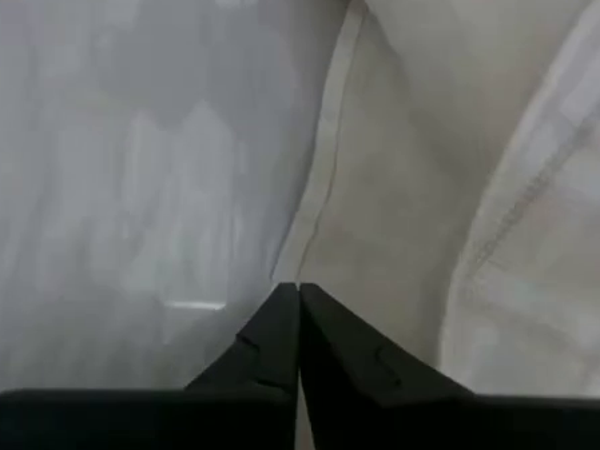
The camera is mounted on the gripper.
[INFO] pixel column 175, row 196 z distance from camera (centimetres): 11.0
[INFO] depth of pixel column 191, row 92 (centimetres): 11.9
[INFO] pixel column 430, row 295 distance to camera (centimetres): 13.5
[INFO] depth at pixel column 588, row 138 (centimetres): 15.7
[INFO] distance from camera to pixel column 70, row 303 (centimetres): 9.4
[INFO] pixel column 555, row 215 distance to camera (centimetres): 15.4
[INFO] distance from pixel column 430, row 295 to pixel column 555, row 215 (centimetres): 5.6
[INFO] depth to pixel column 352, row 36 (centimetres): 13.9
